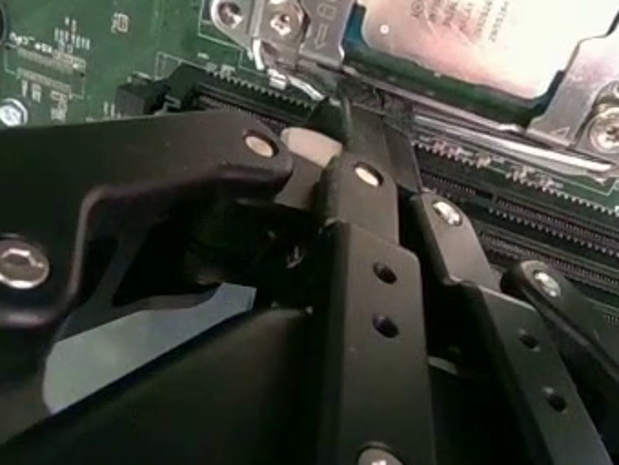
Q: Which would the camera see as farther away: pixel (111,409) or pixel (454,274)?
A: Pixel (454,274)
Q: Pixel (299,299) — depth? Report lengths in mm.
A: Approximately 98 millimetres
Q: Looking from the camera, how much further away is pixel (70,73) than pixel (359,245)? Report lengths in mm.
A: Approximately 77 millimetres
Q: Need depth of pixel (317,416) from the camera. Report lengths in mm.
A: Approximately 69 millimetres
Q: Compute the depth of pixel (397,41) in camera coordinates. Report lengths in mm.
A: Approximately 138 millimetres
Q: Give an estimate of the distance between pixel (70,73) and pixel (317,416). Report lengths in mm.
A: Approximately 131 millimetres
Q: Find the real distance, not the image one, between pixel (111,409) and pixel (454,274). Report lengths in mm.
A: Approximately 57 millimetres
